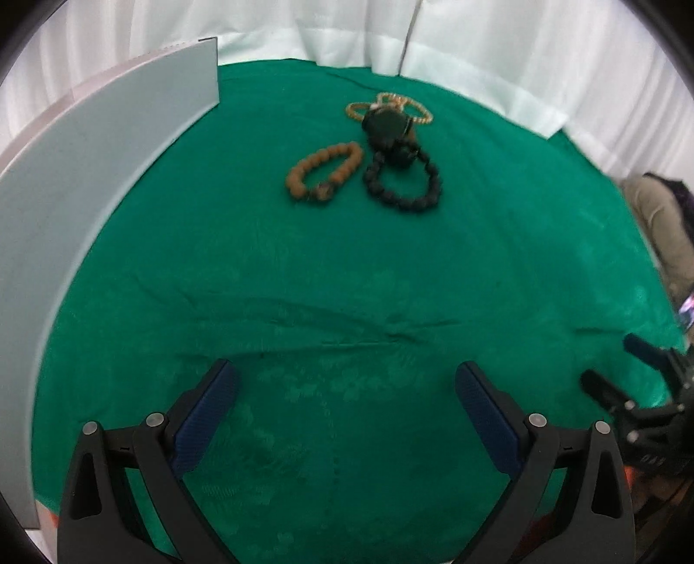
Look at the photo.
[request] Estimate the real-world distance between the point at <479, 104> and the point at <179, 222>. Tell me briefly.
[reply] Close to 25.0 in.
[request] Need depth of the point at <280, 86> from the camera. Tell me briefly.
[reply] Approximately 12.9 in.
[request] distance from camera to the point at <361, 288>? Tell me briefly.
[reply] That's 6.5 in.
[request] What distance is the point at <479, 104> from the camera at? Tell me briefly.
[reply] About 17.7 in.
